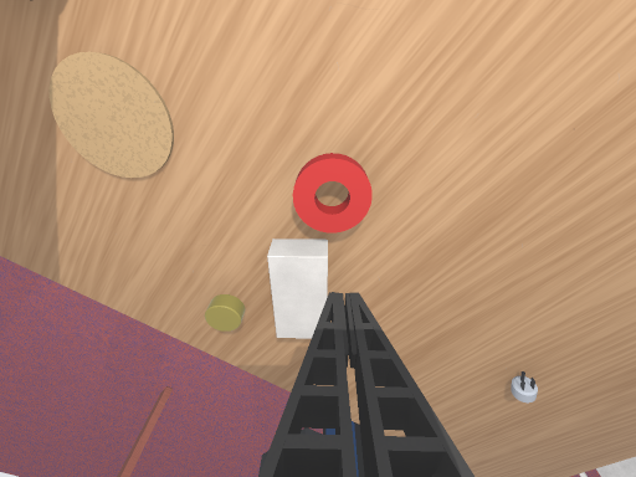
The picture puts the charger at pixel 524,388 at a depth of 38.2 cm.
Along the camera's viewing axis, point 503,378 is 40.4 cm out.
In camera coordinates, the block at pixel 297,285 has a depth of 27.9 cm.
